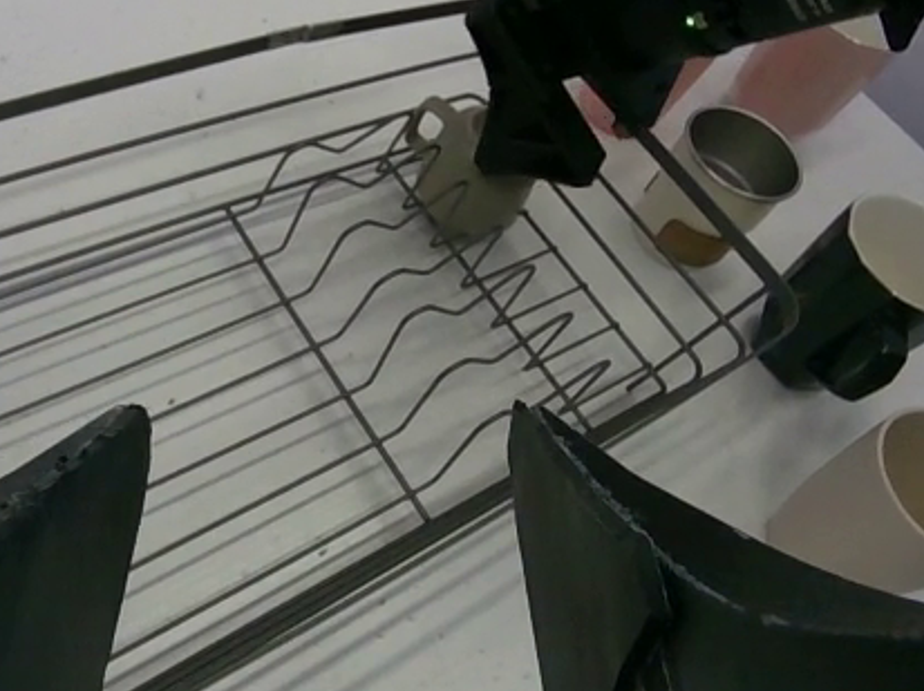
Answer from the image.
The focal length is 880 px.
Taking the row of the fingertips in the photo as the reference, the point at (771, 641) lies below it.
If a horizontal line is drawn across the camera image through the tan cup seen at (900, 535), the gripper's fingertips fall above it.
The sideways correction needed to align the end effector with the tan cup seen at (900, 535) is 24.7 cm to the right.
